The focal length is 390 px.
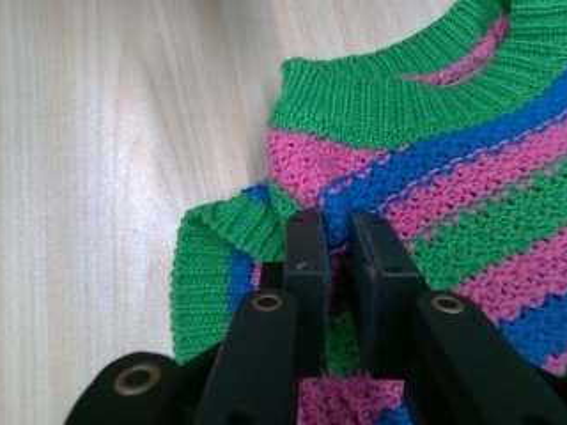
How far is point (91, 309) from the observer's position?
123 mm

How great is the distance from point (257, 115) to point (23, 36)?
9.8 centimetres

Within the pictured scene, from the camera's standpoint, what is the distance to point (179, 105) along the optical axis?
140mm

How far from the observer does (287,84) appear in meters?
0.114

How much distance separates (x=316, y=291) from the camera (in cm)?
7.0

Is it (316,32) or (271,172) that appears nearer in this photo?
(271,172)

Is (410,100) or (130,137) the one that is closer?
(410,100)

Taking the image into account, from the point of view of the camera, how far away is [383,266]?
69 millimetres

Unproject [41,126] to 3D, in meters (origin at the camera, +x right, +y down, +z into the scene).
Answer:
(-0.087, -0.031, 0.140)

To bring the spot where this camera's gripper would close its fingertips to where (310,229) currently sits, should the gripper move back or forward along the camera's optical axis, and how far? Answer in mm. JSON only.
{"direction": "back", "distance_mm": 26}

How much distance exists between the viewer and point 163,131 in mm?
138

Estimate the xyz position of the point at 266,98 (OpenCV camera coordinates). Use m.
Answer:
(-0.006, -0.041, 0.140)

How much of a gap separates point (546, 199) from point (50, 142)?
0.153 meters

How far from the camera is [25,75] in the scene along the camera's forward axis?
0.146 metres

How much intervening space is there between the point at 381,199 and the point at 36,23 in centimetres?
15.1

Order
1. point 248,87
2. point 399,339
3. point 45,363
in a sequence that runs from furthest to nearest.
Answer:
1. point 248,87
2. point 45,363
3. point 399,339

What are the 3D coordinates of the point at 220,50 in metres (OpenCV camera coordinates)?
(-0.024, -0.061, 0.146)

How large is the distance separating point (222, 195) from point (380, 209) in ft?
0.190

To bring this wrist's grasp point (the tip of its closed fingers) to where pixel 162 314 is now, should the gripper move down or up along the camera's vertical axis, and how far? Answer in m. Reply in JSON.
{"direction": "down", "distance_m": 0.025}

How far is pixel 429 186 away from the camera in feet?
0.299

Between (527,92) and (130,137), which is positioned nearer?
(527,92)

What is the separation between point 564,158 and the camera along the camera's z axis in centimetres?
8.7

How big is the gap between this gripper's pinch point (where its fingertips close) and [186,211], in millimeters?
47

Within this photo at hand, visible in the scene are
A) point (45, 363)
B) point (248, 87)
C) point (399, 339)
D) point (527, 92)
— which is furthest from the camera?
point (248, 87)

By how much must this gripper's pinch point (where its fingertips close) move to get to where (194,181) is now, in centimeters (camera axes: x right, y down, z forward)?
(-4.3, -1.7, 2.0)
